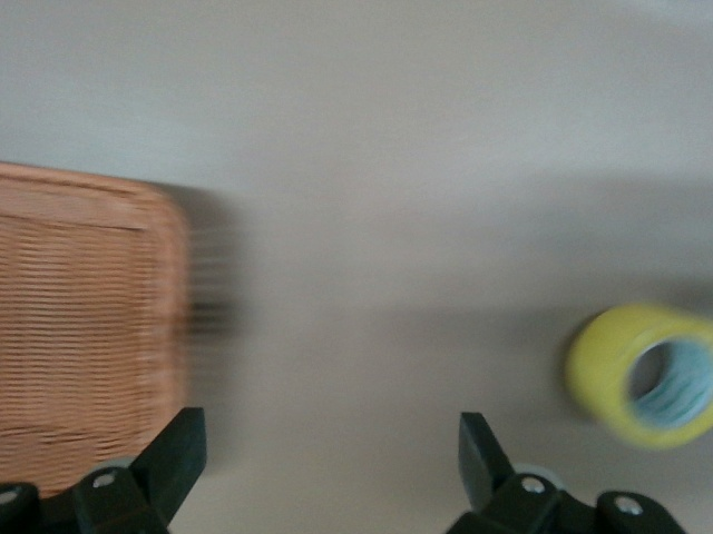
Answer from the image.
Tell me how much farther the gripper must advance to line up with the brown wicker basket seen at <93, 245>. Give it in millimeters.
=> 165 millimetres
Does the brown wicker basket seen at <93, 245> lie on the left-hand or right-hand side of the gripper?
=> left
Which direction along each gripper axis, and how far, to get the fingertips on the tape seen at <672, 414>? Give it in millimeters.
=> right: 265 millimetres / down: 70 millimetres / forward: 180 millimetres
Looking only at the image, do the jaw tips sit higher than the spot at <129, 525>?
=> yes
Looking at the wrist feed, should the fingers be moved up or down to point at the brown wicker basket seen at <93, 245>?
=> up
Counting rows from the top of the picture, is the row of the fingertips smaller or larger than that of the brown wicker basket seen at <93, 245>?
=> larger
